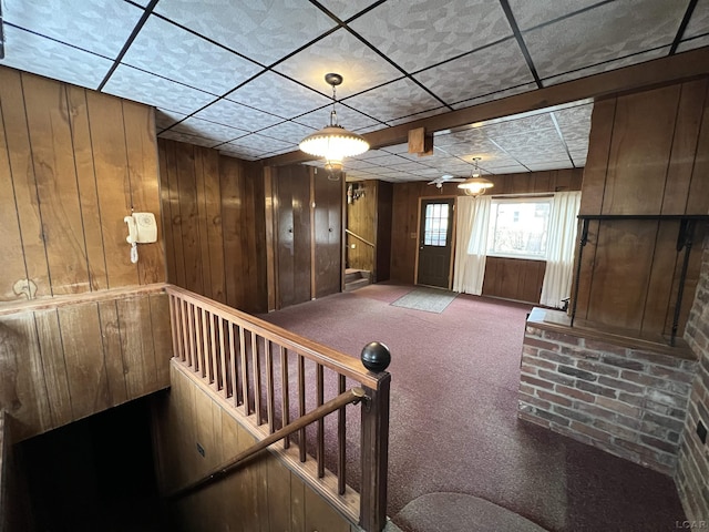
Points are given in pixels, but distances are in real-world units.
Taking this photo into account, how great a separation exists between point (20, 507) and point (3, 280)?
1558 mm

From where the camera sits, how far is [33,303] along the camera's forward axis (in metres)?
1.97

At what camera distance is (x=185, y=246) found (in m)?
3.68

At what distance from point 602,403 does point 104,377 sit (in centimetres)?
360

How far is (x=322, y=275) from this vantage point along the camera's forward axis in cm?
551

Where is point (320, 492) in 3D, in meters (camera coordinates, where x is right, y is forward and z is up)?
(-0.17, 1.44, -1.12)

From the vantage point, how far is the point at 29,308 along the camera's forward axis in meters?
1.92

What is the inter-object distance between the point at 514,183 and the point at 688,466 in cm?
469

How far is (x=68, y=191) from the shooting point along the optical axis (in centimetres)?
209

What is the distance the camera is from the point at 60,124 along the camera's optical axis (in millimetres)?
2037

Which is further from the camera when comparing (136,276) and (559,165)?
(559,165)

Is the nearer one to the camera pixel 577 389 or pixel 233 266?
pixel 577 389

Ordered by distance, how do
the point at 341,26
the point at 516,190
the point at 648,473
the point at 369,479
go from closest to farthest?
the point at 369,479
the point at 341,26
the point at 648,473
the point at 516,190

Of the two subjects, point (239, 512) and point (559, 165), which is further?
point (559, 165)

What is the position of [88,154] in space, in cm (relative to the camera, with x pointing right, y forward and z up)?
(-199, 216, 83)

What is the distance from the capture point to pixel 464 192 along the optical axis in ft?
19.3

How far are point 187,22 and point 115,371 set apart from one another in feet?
8.17

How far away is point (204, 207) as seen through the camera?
3820 mm

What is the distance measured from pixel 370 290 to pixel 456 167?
2873 mm

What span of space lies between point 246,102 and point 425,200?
4817 millimetres

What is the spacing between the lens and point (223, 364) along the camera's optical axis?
2.09m

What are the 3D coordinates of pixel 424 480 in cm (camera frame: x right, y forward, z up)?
(41, 168, -125)

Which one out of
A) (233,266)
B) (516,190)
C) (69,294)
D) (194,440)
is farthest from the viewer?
(516,190)
